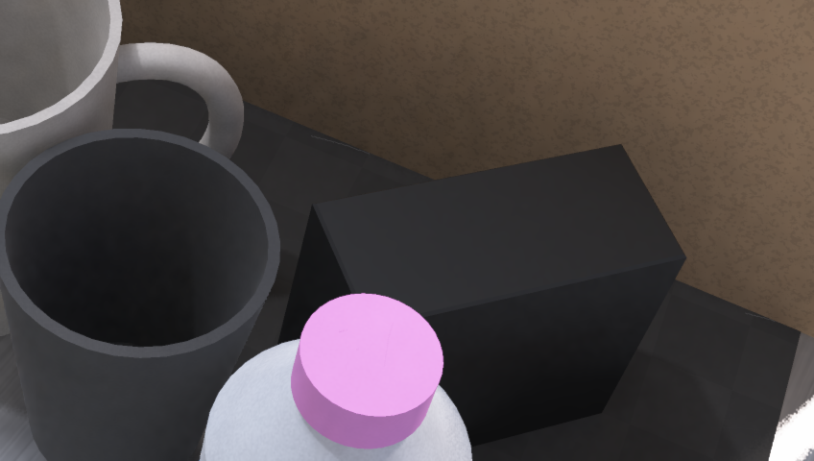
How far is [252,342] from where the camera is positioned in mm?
499

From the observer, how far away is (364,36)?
0.52 m

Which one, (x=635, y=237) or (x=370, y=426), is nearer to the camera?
(x=370, y=426)

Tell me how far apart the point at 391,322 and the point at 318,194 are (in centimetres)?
18.8

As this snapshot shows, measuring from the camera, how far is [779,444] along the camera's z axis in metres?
0.52

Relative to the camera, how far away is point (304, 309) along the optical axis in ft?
1.49

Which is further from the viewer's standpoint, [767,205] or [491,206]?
[767,205]

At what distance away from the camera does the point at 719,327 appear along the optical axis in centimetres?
53.7

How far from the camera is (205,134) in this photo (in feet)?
1.59

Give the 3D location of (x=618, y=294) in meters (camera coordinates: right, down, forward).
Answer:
(0.056, 0.017, 0.448)

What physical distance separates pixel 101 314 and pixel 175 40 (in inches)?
4.37

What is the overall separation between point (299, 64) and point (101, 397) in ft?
0.52

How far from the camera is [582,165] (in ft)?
1.50

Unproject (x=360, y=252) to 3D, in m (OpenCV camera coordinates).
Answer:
(-0.012, 0.005, 0.425)

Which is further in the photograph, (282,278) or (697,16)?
(282,278)

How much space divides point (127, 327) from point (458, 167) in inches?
4.86

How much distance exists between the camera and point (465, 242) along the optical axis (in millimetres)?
434
